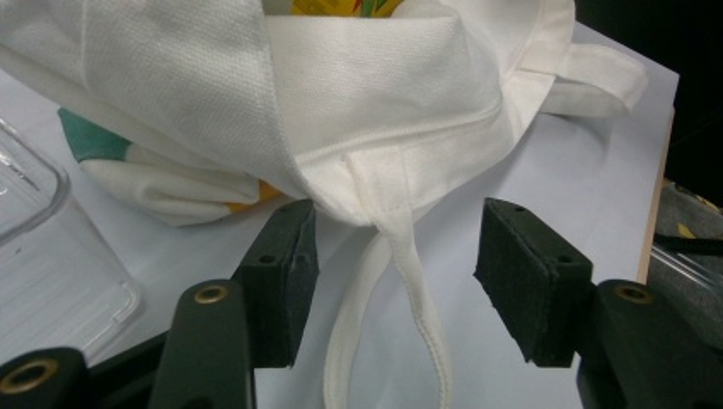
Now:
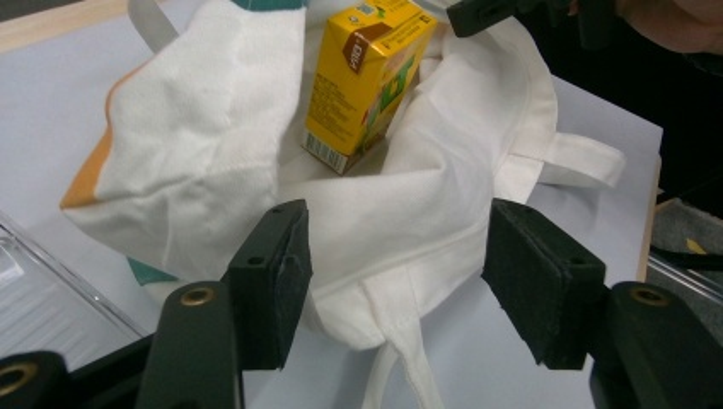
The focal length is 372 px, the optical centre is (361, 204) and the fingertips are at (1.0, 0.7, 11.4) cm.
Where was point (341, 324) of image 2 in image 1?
[321, 194]
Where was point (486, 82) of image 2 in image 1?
out of view
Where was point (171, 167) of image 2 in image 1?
out of view
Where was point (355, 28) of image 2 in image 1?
out of view
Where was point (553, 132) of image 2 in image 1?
[567, 43]
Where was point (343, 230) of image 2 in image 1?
[326, 78]
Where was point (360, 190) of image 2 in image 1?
[352, 29]
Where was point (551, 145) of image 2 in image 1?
[565, 57]
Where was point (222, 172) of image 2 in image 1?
out of view
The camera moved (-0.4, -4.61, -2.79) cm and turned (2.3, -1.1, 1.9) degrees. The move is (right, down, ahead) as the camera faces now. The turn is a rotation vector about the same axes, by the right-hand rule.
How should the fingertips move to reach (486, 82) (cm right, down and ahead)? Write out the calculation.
Match in image 1: out of view, so can't triangulate
Estimated depth ≈ 31.2 cm
Right of the camera = (x - centre x) · depth / focal length = (486 - 361) · 31.2 / 372 = 10.5 cm
Down from the camera = (y - centre y) · depth / focal length = (82 - 204) · 31.2 / 372 = -10.2 cm
From the fingertips = (right, down, depth) - fingertips = (10.5, -10.2, 31.2) - (1.0, 0.7, 11.4) = (9.5, -10.9, 19.8) cm
Is that point where the fingertips would close? no
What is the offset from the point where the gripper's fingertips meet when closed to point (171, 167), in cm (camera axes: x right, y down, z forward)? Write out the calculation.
Match in image 1: out of view, so can't triangulate
Estimated depth ≈ 12.3 cm
Right of the camera = (x - centre x) · depth / focal length = (171 - 361) · 12.3 / 372 = -6.3 cm
Down from the camera = (y - centre y) · depth / focal length = (167 - 204) · 12.3 / 372 = -1.2 cm
From the fingertips = (right, down, depth) - fingertips = (-6.3, -1.2, 12.3) - (1.0, 0.7, 11.4) = (-7.3, -1.9, 0.9) cm
Is that point where the fingertips would close? no
